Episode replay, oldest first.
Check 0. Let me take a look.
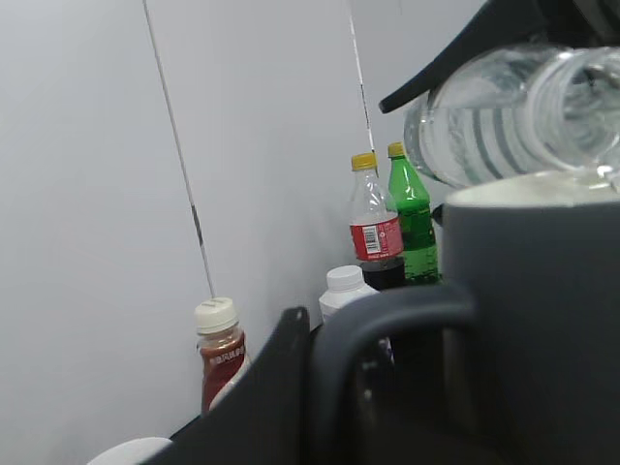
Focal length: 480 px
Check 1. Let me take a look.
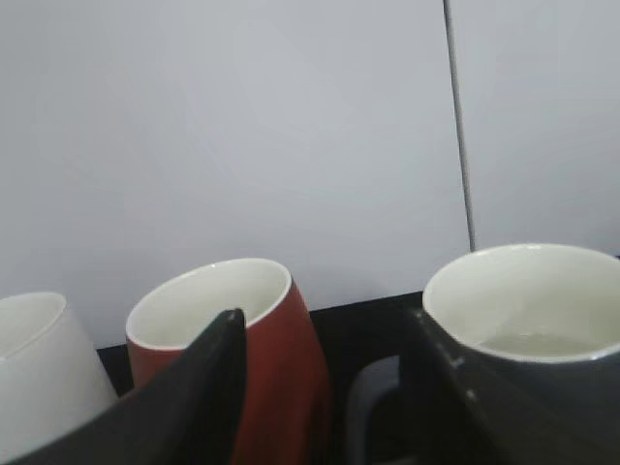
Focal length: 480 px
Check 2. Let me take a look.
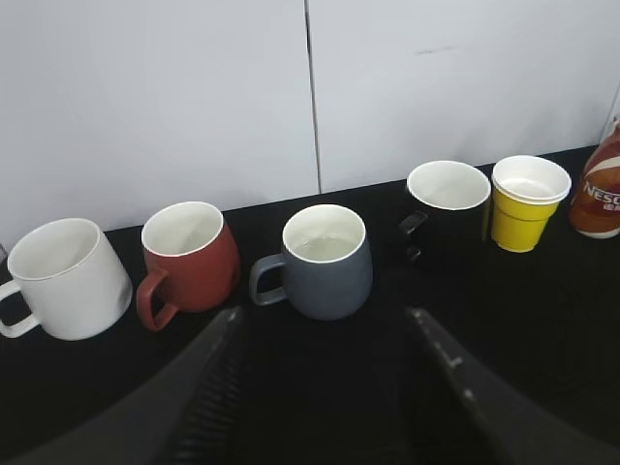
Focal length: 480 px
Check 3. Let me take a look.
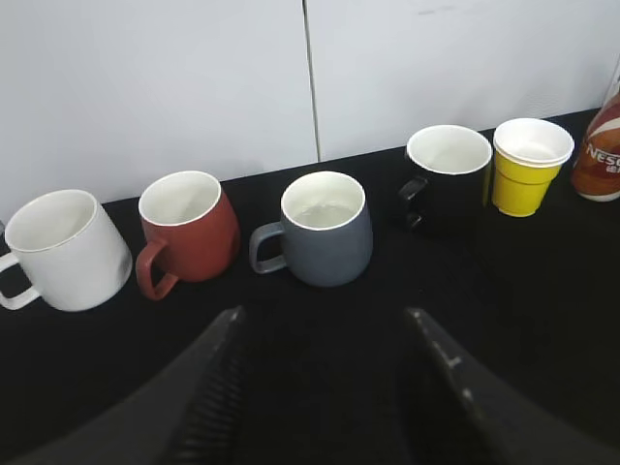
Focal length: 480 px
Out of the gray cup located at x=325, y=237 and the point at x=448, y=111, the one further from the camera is the point at x=448, y=111.
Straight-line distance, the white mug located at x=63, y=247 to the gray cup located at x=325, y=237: 232 mm.
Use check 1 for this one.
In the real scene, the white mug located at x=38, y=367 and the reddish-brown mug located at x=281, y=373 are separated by 114 mm, point to point.
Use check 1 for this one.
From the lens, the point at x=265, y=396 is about 203 mm away.
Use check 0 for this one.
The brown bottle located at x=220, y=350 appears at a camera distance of 355 mm.
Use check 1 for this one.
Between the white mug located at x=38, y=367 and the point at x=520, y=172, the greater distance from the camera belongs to the point at x=520, y=172.
